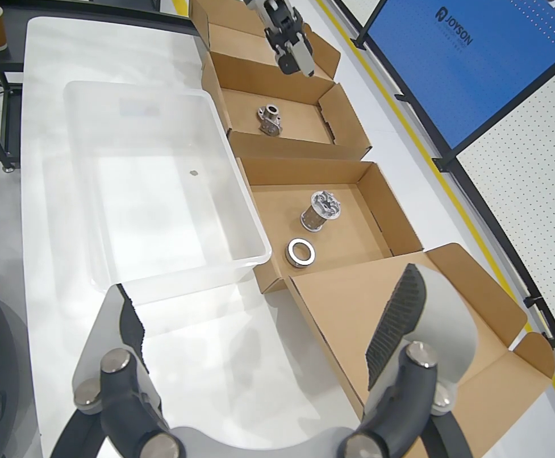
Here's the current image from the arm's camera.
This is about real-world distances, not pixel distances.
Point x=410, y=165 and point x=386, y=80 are 1.045 m apart.
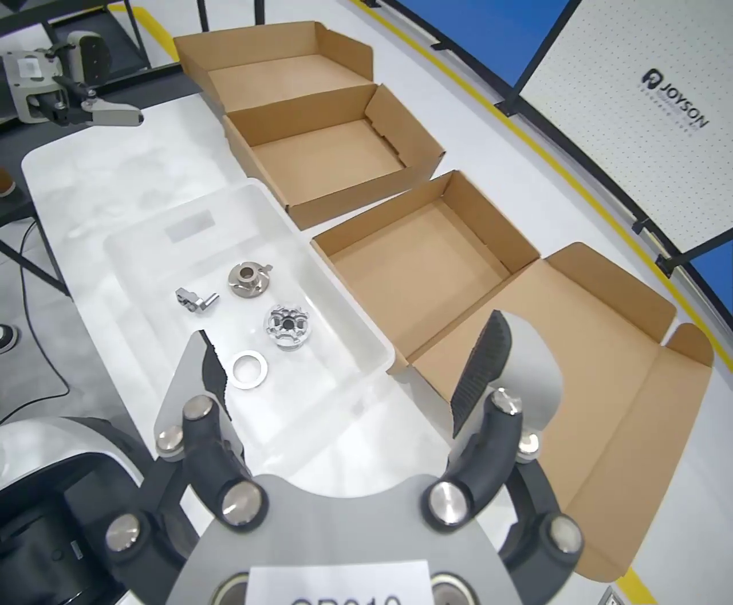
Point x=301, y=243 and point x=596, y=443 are 0.409 m apart.
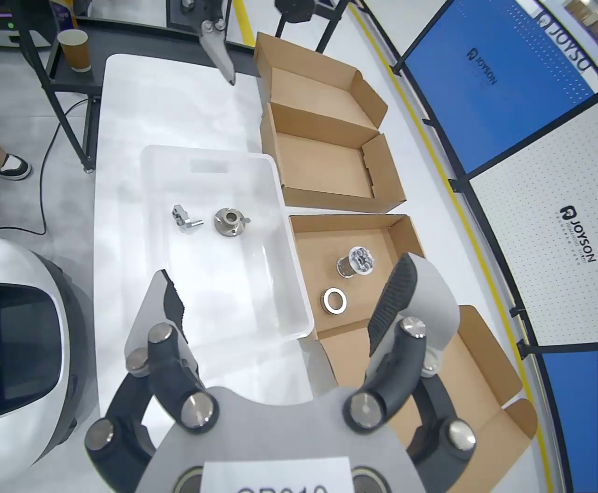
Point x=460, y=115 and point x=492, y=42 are 0.575 m apart.
